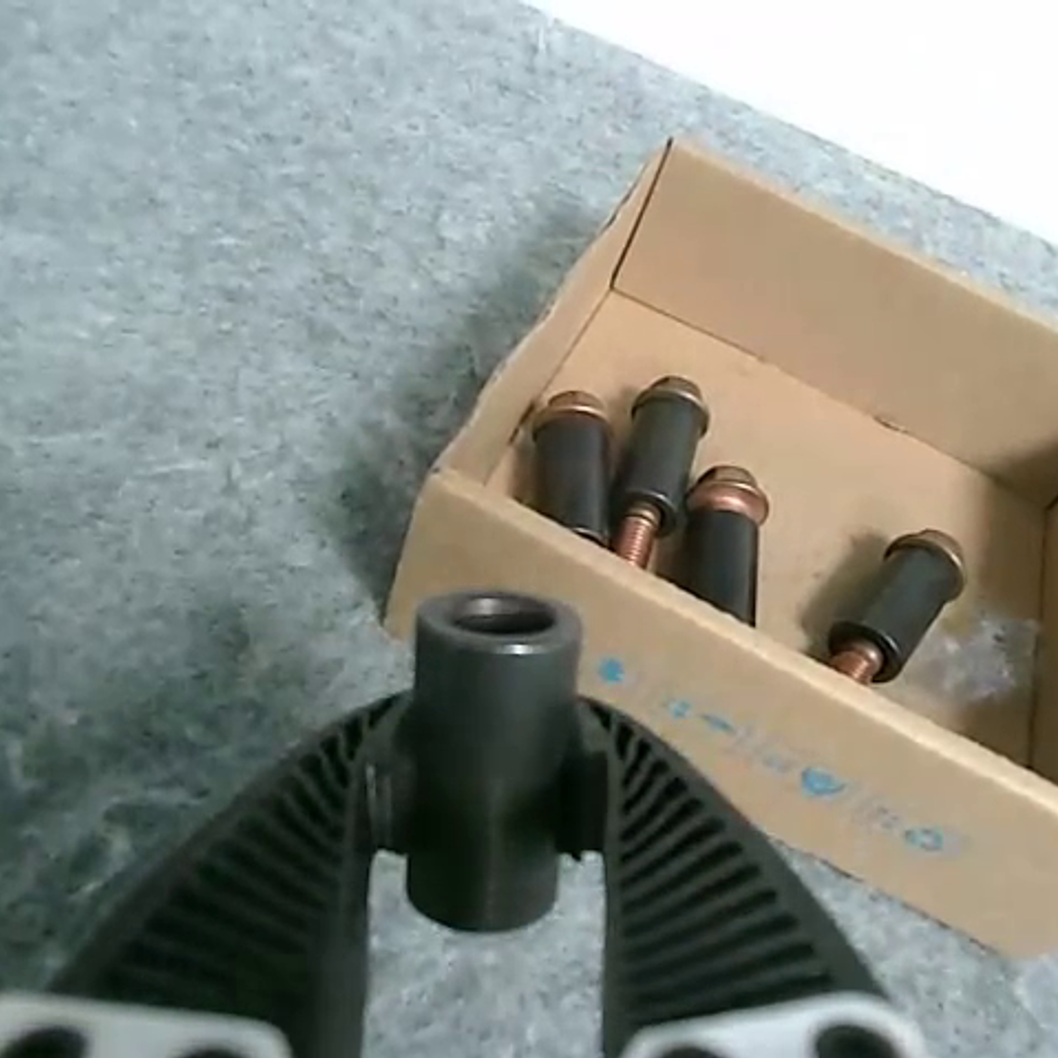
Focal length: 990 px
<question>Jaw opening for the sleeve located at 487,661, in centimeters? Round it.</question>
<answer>roughly 2 cm</answer>
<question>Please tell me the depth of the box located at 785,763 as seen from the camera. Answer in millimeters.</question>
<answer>Estimated at 186 mm.</answer>
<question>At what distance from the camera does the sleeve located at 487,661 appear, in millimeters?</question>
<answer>The camera is 105 mm from the sleeve located at 487,661.</answer>
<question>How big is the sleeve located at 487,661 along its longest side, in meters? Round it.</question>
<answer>I'd say 0.04 m.</answer>
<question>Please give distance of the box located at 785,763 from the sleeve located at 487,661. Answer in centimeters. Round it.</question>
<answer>It comes to 10 cm.</answer>
